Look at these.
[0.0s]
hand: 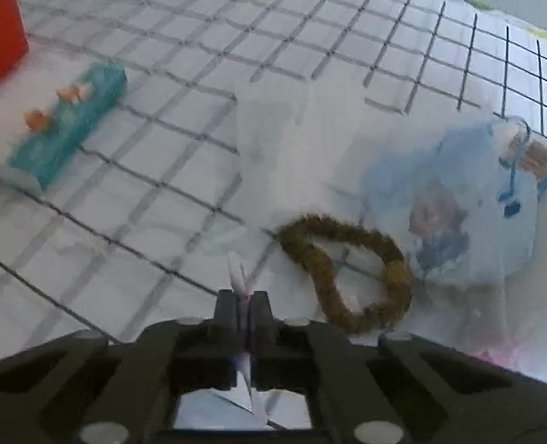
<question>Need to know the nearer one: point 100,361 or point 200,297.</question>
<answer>point 100,361</answer>
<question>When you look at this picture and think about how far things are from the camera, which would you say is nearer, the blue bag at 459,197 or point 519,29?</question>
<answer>the blue bag at 459,197</answer>
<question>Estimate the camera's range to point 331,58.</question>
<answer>36.9cm</answer>
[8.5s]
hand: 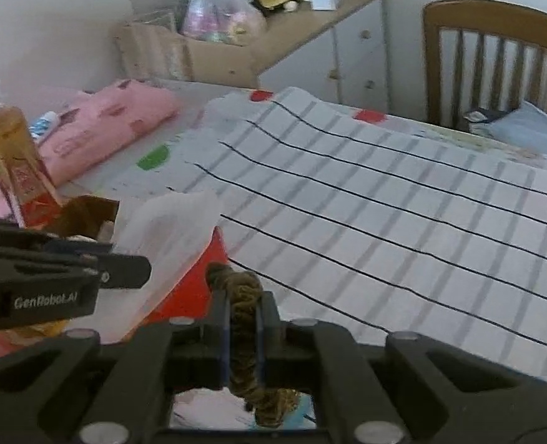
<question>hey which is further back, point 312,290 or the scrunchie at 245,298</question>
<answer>point 312,290</answer>
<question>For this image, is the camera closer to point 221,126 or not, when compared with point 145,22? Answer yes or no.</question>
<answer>yes</answer>
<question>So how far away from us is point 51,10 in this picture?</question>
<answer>75.1cm</answer>
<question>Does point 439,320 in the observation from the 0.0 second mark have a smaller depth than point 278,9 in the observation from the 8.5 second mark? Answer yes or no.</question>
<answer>yes</answer>
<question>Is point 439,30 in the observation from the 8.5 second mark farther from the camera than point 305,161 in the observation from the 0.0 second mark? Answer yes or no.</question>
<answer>yes</answer>
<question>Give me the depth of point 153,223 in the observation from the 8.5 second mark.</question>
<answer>27.3cm</answer>
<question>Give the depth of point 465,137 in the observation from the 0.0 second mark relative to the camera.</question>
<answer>24.6cm</answer>
